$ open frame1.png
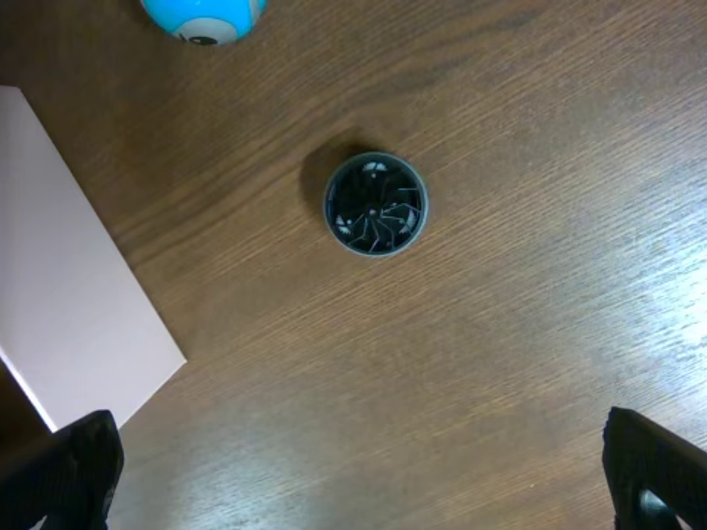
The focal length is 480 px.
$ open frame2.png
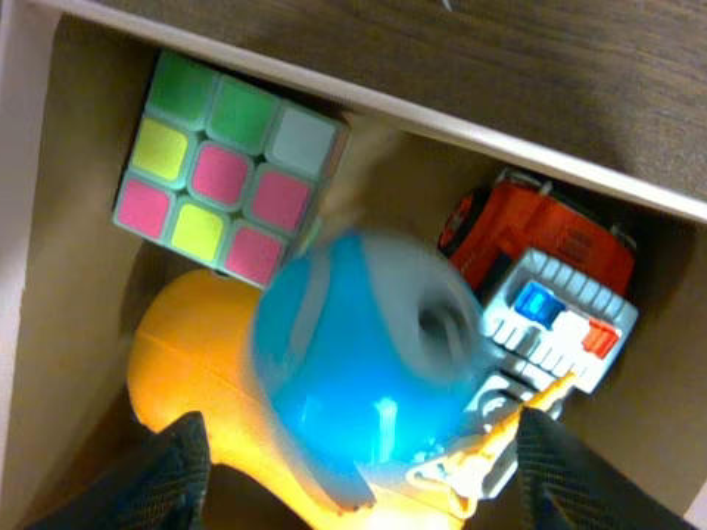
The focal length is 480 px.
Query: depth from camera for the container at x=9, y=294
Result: 121 mm
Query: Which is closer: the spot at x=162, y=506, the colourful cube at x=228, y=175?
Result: the spot at x=162, y=506
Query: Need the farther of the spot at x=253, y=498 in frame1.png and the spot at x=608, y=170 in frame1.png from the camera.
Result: the spot at x=253, y=498 in frame1.png
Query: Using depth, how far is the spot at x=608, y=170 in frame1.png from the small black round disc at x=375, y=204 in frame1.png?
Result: 119 mm
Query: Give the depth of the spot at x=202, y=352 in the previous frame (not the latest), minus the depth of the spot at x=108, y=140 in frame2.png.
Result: 160 mm
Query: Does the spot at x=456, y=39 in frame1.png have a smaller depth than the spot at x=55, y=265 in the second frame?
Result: no
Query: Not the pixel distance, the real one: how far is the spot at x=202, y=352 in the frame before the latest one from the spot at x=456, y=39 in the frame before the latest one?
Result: 232 mm
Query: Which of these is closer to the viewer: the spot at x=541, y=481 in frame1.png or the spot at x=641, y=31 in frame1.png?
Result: the spot at x=641, y=31 in frame1.png
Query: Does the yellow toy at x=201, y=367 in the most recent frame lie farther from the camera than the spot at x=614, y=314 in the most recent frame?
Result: yes
